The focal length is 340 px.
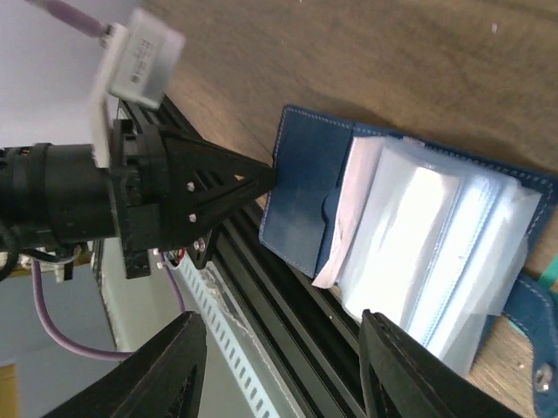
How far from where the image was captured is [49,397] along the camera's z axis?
9.068ft

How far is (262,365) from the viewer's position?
0.299m

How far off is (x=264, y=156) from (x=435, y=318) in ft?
0.577

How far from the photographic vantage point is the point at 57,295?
326.6 cm

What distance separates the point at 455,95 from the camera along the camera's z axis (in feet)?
0.525

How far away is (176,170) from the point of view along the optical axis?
186mm

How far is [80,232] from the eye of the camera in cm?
18.5

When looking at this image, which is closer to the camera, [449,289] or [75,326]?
[449,289]

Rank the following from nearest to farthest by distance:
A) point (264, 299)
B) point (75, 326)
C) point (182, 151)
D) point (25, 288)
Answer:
1. point (182, 151)
2. point (264, 299)
3. point (75, 326)
4. point (25, 288)

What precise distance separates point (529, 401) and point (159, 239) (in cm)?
18.6

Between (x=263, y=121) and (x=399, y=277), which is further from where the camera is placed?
(x=263, y=121)

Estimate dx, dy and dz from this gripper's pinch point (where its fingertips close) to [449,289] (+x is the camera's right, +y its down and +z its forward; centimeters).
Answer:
(7.7, 0.2, 5.8)

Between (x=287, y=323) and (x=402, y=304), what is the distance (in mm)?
126

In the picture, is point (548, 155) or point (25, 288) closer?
point (548, 155)

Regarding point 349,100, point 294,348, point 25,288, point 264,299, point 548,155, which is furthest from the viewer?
point 25,288

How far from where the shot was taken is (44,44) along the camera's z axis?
0.504 meters

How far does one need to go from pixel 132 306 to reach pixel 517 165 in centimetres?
64.7

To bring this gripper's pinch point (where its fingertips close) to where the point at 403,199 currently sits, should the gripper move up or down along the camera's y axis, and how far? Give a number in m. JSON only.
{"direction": "up", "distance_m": 0.039}

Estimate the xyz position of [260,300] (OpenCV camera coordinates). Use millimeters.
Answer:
(-15, 80, 298)

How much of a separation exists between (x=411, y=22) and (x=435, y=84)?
3.6cm

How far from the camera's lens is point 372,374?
8.8cm

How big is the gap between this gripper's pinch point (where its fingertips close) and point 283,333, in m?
0.192

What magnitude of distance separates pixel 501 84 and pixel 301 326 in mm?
198

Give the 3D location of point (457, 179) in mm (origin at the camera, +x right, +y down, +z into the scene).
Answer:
(76, -12, 143)

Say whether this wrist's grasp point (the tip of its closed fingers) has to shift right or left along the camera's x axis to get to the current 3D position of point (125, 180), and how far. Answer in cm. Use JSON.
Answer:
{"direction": "left", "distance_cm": 7.2}

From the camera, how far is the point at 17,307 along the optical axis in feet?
10.484

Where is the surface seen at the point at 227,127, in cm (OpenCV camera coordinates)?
(-4.7, -7.7, 32.2)
